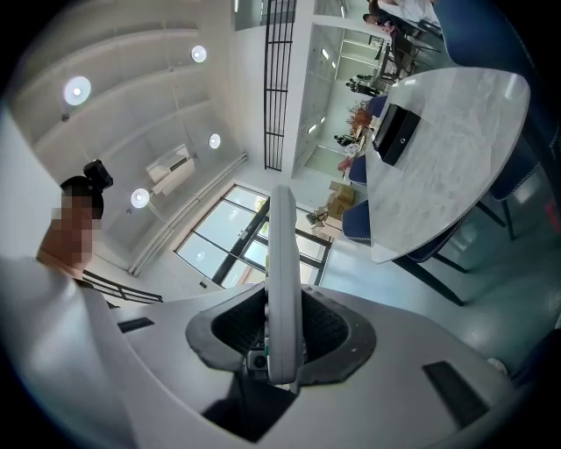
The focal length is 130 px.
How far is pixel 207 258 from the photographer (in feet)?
11.76

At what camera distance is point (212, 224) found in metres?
4.18

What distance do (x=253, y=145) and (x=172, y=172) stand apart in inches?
122.02

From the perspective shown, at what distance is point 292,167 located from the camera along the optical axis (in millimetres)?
4860

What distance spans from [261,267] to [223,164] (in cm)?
436.7

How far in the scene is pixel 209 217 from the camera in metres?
4.30

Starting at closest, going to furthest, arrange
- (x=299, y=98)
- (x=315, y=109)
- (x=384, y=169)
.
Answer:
(x=384, y=169)
(x=299, y=98)
(x=315, y=109)

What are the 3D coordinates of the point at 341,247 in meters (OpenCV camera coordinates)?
(1.659, 0.756, 3.494)

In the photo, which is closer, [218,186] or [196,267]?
[196,267]

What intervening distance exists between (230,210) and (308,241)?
284.1 centimetres

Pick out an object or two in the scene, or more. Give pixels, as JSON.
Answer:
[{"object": "remote control", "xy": [282, 255]}]

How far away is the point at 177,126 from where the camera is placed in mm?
2984

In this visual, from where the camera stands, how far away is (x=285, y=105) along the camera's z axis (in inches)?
126.81

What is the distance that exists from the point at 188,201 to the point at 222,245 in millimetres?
1899

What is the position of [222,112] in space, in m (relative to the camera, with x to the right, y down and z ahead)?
(-2.280, -4.108, 3.941)

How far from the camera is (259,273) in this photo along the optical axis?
353.6 centimetres

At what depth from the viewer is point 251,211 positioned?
450.0cm

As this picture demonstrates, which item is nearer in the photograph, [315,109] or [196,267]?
[196,267]
